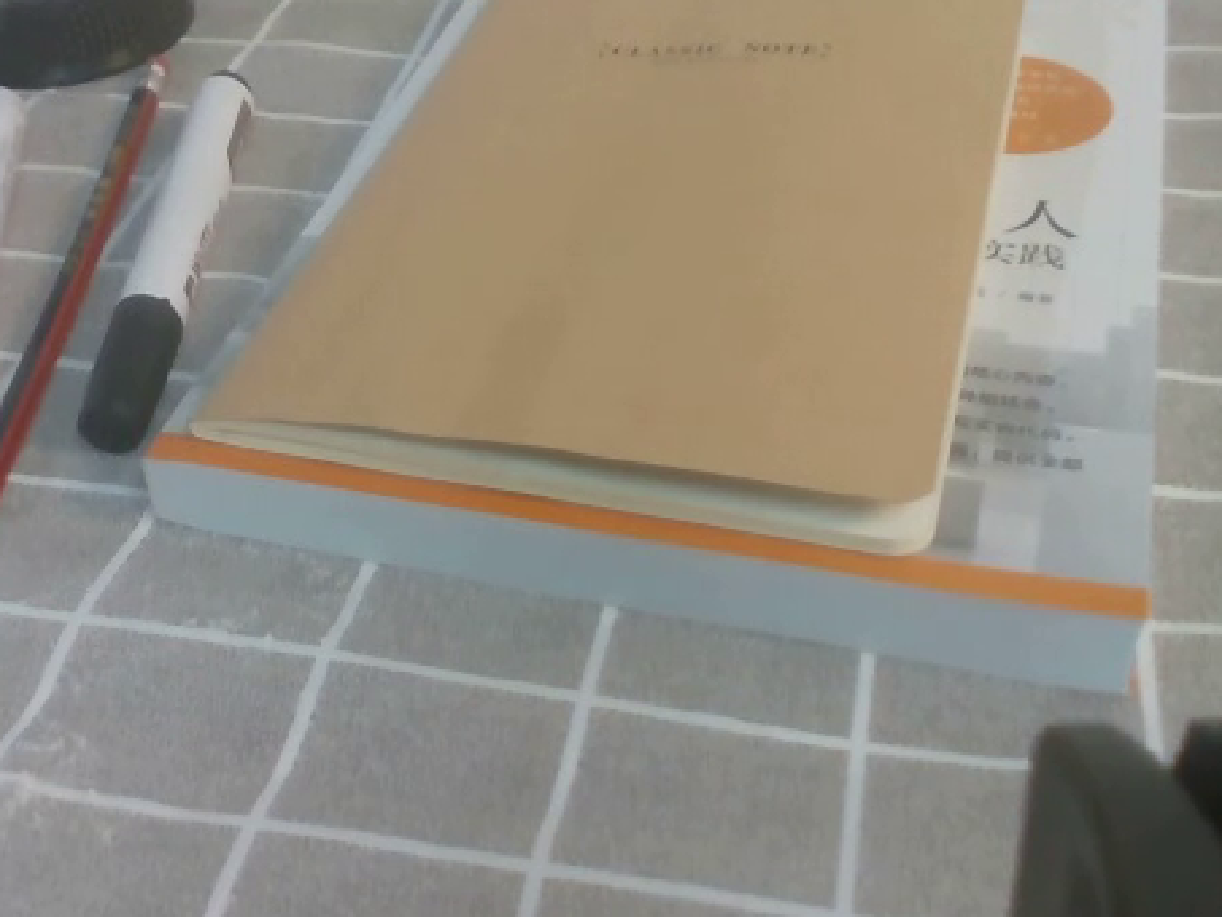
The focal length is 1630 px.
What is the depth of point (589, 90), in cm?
39.1
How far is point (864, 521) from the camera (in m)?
0.283
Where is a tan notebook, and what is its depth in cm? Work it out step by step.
Location: (659, 252)
Edge pixels: (376, 168), (975, 266)
Apparent size = sqrt((975 - 376)**2 + (266 - 168)**2) = 607 px
Real size ~ 13.5 cm
Depth = focal length * real size / apparent size = 1630 * 13.5 / 607 = 36.3 cm
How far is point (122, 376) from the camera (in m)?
0.342
